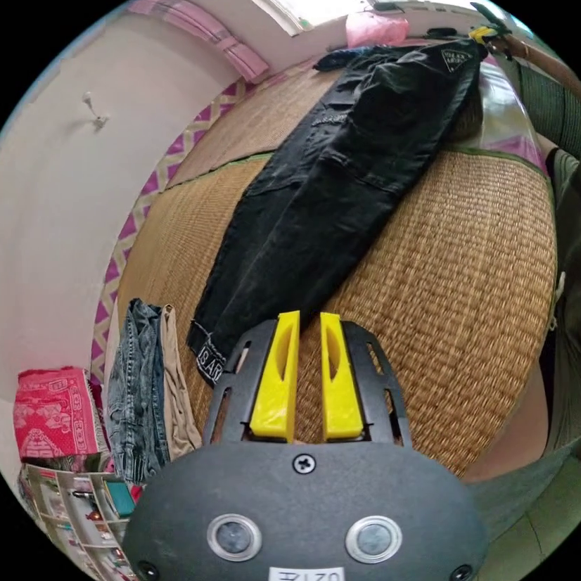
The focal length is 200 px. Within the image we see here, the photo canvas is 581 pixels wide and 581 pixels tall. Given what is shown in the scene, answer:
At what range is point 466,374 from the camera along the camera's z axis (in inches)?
4.56

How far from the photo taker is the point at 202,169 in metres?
0.82

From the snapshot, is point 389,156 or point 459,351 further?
point 389,156

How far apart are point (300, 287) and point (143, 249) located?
1278 mm

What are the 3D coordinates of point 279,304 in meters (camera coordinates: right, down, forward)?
(-0.013, 0.016, 0.236)

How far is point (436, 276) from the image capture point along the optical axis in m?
0.16

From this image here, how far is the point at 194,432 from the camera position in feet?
0.96

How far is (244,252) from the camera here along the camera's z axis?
0.34 m

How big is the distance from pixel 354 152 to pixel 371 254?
5.32 inches

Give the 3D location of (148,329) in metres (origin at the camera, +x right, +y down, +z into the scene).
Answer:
(-0.340, 0.083, 0.399)

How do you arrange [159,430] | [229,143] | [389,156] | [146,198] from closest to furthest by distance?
[389,156] → [159,430] → [229,143] → [146,198]

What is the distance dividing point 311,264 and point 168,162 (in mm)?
2033

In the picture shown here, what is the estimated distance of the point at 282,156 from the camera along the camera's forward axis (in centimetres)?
39.0

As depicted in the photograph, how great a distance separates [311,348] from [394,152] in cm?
26.7

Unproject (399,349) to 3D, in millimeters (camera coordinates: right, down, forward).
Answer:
(101, 53, 161)

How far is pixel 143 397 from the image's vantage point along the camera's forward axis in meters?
0.31

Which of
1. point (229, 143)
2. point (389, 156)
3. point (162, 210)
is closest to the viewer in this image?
point (389, 156)

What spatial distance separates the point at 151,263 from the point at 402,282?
987 mm

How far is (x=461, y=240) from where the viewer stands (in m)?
0.15

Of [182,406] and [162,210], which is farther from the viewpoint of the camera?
[162,210]

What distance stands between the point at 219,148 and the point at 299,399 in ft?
3.52

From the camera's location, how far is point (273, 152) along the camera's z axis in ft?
1.38
